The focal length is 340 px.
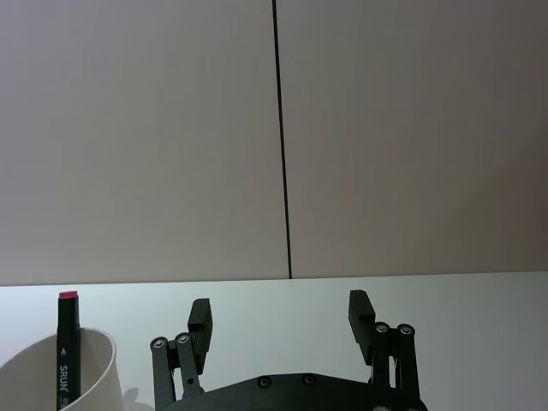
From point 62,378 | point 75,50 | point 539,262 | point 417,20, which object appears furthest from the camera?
point 539,262

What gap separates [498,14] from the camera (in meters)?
0.37

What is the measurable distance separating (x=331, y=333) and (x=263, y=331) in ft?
0.29

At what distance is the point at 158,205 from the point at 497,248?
510 millimetres

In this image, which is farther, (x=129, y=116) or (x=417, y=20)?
(x=129, y=116)

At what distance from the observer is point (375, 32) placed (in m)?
0.39

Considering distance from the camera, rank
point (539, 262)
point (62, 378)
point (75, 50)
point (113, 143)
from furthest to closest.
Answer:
point (539, 262)
point (113, 143)
point (75, 50)
point (62, 378)

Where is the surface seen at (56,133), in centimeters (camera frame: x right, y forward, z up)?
(-29.9, 46.3, 10.1)

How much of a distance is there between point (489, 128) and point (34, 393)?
557 millimetres

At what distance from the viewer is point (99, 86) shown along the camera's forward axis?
1.427 feet

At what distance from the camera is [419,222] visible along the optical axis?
19.33 inches

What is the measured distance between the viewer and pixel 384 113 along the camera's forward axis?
1.407 ft

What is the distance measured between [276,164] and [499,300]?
364 mm

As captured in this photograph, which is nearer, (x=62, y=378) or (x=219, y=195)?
(x=62, y=378)

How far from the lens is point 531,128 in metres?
0.42

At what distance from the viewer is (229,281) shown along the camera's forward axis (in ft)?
1.79

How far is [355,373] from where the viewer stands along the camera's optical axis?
38.2cm

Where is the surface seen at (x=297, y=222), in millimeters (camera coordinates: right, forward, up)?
(37, 503, -24)

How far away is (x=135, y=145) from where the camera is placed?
46.6 cm

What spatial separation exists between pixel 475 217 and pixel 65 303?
20.06 inches

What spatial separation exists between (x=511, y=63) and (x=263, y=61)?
0.962ft

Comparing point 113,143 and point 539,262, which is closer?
point 113,143

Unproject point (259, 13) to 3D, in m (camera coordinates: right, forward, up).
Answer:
(-0.015, 0.391, 0.225)
